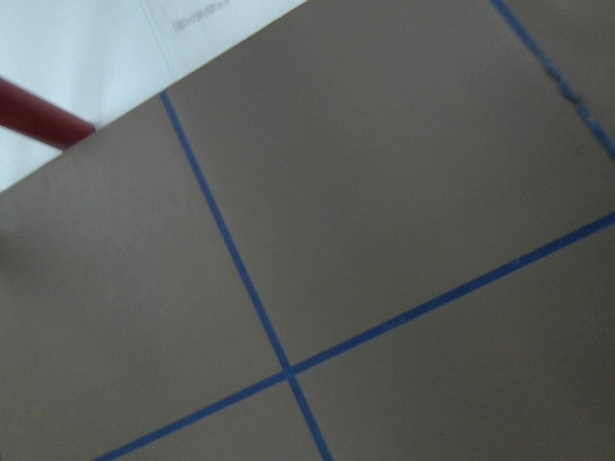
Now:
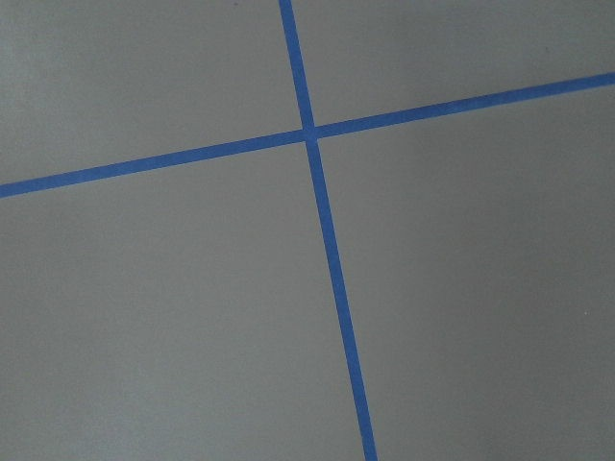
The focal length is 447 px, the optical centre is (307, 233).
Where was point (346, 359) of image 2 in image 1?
out of view
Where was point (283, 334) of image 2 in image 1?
out of view
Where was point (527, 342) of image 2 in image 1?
out of view
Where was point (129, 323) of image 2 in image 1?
out of view
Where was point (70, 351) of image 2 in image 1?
out of view
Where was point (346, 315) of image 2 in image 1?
out of view
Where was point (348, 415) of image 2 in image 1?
out of view
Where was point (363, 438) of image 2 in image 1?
out of view
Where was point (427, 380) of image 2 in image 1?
out of view
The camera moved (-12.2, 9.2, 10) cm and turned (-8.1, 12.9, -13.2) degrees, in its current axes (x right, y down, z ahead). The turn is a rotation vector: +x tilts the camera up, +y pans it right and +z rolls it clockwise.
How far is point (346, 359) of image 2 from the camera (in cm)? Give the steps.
Match in image 1: out of view, so can't triangulate
Depth by eye ≈ 36.9 cm
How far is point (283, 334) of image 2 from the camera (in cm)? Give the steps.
Match in image 1: out of view, so can't triangulate
Depth by eye ≈ 36.7 cm
